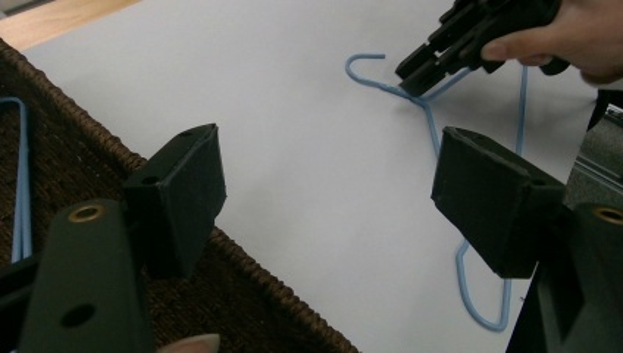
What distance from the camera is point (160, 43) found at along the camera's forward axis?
34.3 cm

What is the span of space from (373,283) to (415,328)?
0.039m

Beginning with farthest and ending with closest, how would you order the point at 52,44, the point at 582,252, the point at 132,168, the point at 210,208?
the point at 52,44
the point at 132,168
the point at 210,208
the point at 582,252

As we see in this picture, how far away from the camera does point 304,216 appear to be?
252 mm

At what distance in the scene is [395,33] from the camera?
15.76 inches

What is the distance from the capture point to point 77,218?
0.071 meters

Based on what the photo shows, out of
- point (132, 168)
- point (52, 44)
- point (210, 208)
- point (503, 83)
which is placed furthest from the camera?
point (503, 83)

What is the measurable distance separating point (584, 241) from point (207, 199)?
9.3cm

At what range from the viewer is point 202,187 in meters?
0.094

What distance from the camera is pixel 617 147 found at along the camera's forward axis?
1231 millimetres

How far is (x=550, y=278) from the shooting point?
7.1 cm

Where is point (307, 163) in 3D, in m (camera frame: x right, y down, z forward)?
(-0.002, -0.010, 0.279)

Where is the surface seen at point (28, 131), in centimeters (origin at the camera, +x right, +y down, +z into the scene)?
(-23.1, -3.6, 25.9)

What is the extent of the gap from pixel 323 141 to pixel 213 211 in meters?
0.201

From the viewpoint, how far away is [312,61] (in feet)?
1.164

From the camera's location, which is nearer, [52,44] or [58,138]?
[58,138]

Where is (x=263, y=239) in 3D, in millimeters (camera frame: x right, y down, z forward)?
(-35, 47, 238)

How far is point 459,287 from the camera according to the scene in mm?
235

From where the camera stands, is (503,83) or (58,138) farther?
(503,83)

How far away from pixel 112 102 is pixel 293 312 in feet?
0.922

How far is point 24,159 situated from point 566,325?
32.6 centimetres

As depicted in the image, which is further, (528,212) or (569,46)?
(569,46)
